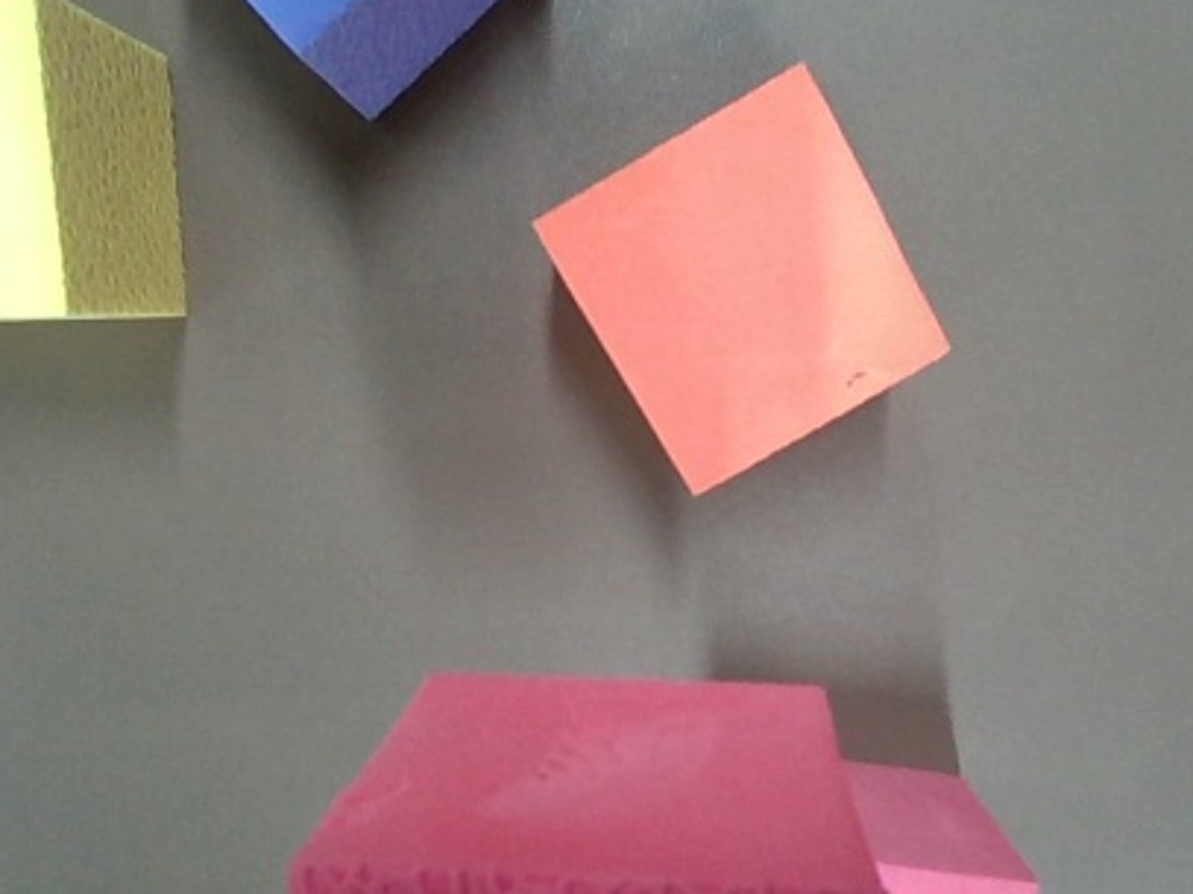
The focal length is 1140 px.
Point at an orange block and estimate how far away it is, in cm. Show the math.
Pixel: (737, 271)
Edges: (668, 144), (829, 417)
Size in the image = √((829 - 668)² + (417 - 144)²) = 317 px
True size ≈ 6.1 cm
Distance = focal length × true size / size in the image = 1140 × 6.1 / 317 = 21.9 cm
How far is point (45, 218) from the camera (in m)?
0.212
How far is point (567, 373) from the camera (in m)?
0.280
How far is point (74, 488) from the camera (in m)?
0.280
